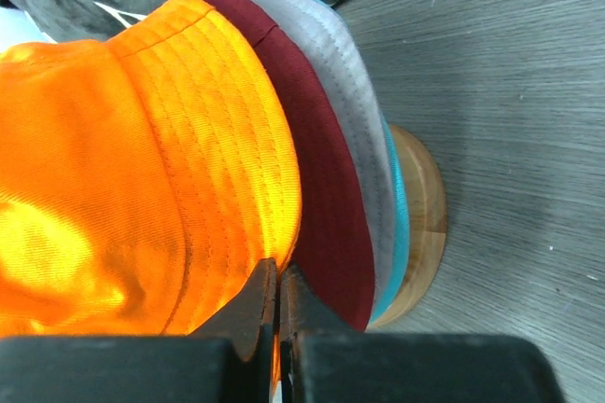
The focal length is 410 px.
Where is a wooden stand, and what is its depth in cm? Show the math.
Location: (423, 182)
Edge pixels: (404, 313), (422, 143)
Size in pixels = √((422 − 404)² + (313 − 143)²) = 171 px
True size ≈ 11.1 cm
Distance = focal length × true size / size in pixels = 410 × 11.1 / 171 = 26.6 cm
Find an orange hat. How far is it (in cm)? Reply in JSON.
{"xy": [99, 190], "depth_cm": 12.8}
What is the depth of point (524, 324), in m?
0.21
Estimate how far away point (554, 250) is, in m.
0.20
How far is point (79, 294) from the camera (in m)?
0.12
